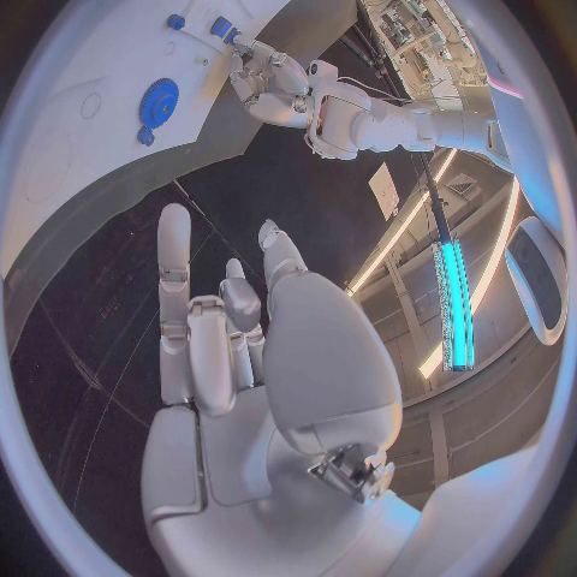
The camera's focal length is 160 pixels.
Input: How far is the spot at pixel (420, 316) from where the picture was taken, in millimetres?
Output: Its depth is about 2186 millimetres.
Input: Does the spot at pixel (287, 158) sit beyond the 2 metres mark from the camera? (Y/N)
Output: N
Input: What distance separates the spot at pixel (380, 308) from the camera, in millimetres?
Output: It's about 2616 millimetres away.
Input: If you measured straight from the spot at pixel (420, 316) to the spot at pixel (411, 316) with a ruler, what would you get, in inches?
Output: Straight line: 24.0 inches.
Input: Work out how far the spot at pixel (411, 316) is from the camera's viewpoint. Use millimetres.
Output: I'd say 1876 millimetres.
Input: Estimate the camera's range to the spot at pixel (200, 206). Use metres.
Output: It's 0.933 metres away.
